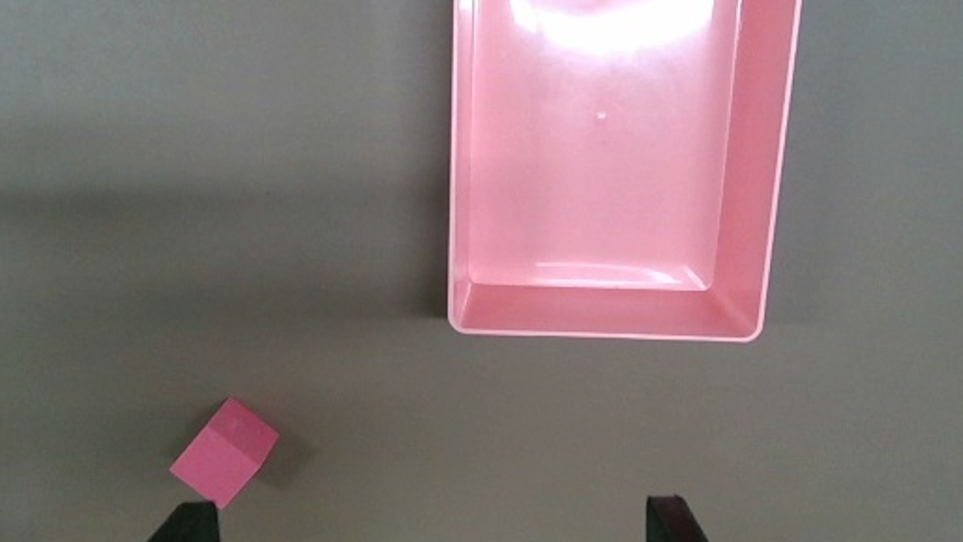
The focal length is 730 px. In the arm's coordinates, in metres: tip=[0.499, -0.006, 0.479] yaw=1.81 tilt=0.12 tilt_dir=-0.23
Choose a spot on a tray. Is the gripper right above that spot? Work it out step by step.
Tray: pixel (606, 325)
Where the gripper would land: (493, 191)
Offset right in the picture ≈ 0.091 m
Offset up in the picture ≈ -0.097 m
Picture right, in the arm's axes = (cos(yaw), sin(yaw)) = (cos(1.81), sin(1.81)) = (-0.237, 0.972)
Picture up, in the arm's axes = (-sin(yaw), cos(yaw)) = (-0.972, -0.237)
Move = offset right × picture right + offset up × picture up = 0.091 × (-0.237, 0.972) + (-0.097) × (-0.972, -0.237) = (0.073, 0.111) m
Target = tip + move = (0.499, -0.006) + (0.073, 0.111) = (0.572, 0.105) m
Length of the move = √(0.073² + 0.111²) = 0.133 m
Lined up (within 0.02 m)? 0.133 ≥ 0.02, so no
